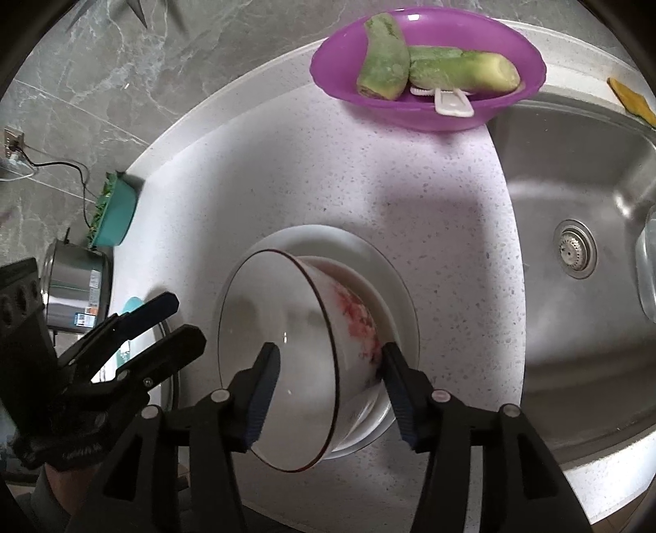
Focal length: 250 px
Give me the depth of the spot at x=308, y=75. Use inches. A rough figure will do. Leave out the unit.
11

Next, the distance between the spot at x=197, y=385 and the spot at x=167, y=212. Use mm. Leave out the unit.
302

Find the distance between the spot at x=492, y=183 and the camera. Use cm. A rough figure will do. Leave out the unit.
17

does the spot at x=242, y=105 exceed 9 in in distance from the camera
yep

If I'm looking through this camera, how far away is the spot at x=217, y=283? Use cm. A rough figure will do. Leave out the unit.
28

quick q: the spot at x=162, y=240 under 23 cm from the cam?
nope

